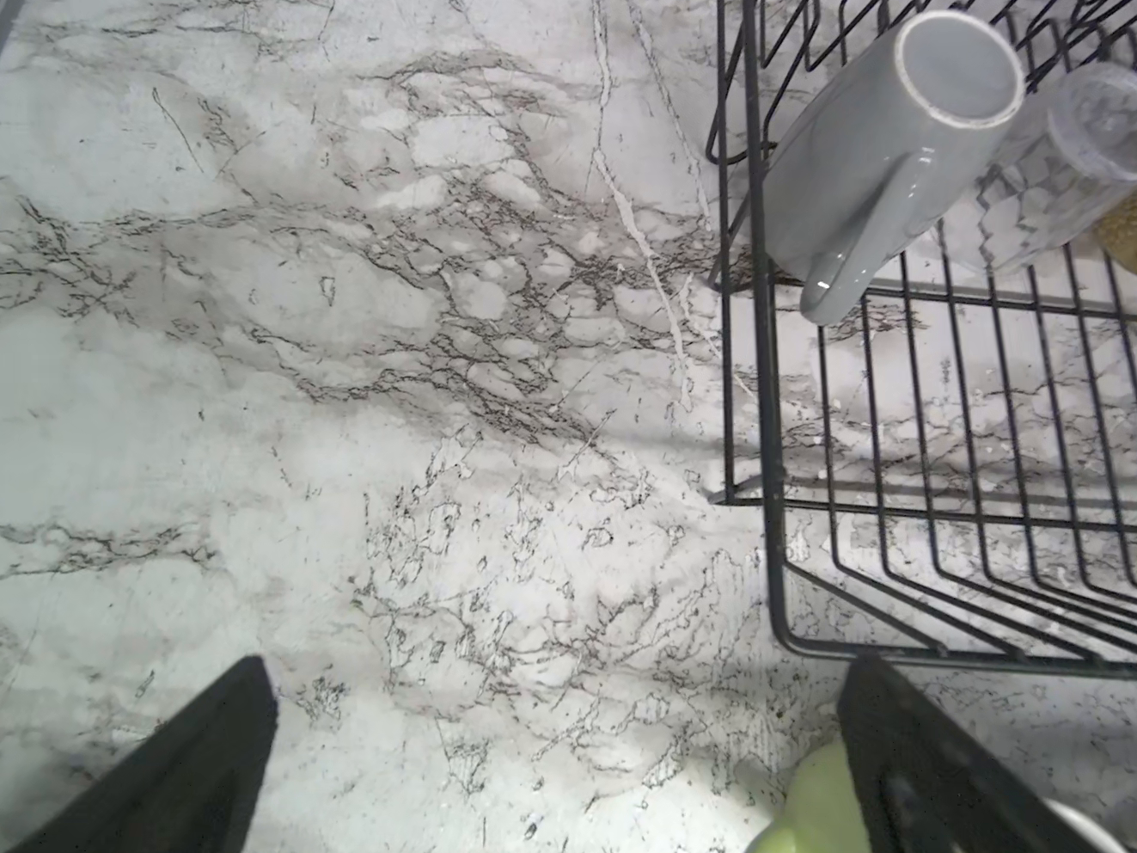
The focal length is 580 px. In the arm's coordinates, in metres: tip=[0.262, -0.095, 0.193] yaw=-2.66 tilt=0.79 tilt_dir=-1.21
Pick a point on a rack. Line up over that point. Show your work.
Rack: at (983, 493)
Spot straight below the gripper: (498, 604)
Error right in the picture ~ 0.255 m
Error up in the picture ~ 0.050 m
Picture right, in the arm's axes = (cos(yaw), sin(yaw)) = (cos(-2.66), sin(-2.66)) = (-0.886, -0.463)
Picture up, in the arm's axes = (-sin(yaw), cos(yaw)) = (0.463, -0.886)
Move = error right * picture right + error up * picture up = 0.255 * (-0.886, -0.463) + 0.050 * (0.463, -0.886) = (-0.203, -0.162) m
Goal = tip + move = (0.262, -0.095) + (-0.203, -0.162) = (0.059, -0.257) m
Distance to move = sqrt((-0.203)**2 + (-0.162)**2) = 0.260 m
Lined up to begin with (within 0.02 m)? 0.260 >= 0.02, so no
